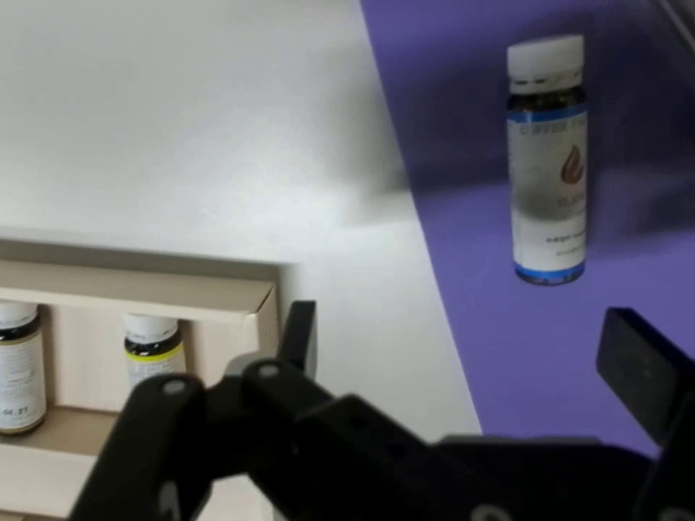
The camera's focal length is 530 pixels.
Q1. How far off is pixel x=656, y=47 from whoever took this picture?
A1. Approximately 16.5 centimeters.

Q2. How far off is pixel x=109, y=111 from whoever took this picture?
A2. Approximately 20.8 centimeters.

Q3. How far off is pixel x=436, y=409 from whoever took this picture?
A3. Approximately 24.4 centimeters.

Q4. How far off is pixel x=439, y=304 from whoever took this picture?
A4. Approximately 22.0 centimeters.

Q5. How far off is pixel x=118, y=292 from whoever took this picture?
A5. Approximately 22.0 centimeters.

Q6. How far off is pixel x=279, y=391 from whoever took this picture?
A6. Approximately 10.9 centimeters.

